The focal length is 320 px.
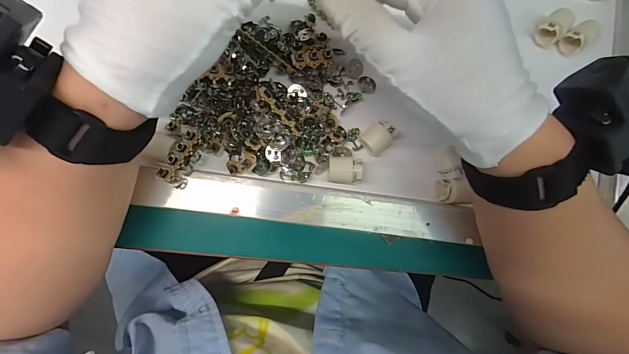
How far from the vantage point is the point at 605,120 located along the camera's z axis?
173mm

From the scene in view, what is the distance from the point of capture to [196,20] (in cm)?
12.9

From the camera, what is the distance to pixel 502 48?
0.16m

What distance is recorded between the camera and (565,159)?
0.17m

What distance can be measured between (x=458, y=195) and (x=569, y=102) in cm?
9.4

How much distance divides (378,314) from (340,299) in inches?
1.62

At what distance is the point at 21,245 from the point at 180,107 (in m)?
0.13

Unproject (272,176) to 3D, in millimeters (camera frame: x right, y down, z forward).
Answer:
(-34, 0, 256)

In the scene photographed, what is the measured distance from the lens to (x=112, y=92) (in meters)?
0.13

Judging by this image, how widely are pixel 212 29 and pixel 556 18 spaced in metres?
0.29

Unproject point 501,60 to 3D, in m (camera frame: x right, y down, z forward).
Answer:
(0.090, -0.056, 0.155)

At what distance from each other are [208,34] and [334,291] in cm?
24.1

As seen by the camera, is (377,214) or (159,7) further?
(377,214)

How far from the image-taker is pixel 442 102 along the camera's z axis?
6.43 inches

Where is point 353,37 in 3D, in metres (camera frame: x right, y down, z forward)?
(0.020, -0.075, 0.169)

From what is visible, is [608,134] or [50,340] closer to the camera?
[608,134]

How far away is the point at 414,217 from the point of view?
25.5 cm

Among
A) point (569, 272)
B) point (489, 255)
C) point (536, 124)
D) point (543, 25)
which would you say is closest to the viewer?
point (536, 124)

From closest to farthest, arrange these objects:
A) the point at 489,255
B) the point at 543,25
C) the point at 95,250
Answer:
1. the point at 95,250
2. the point at 489,255
3. the point at 543,25

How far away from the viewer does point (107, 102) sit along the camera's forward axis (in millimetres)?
134

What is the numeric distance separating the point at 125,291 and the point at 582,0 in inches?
23.22

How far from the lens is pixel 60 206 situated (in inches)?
6.32

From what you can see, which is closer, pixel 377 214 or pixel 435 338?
pixel 377 214
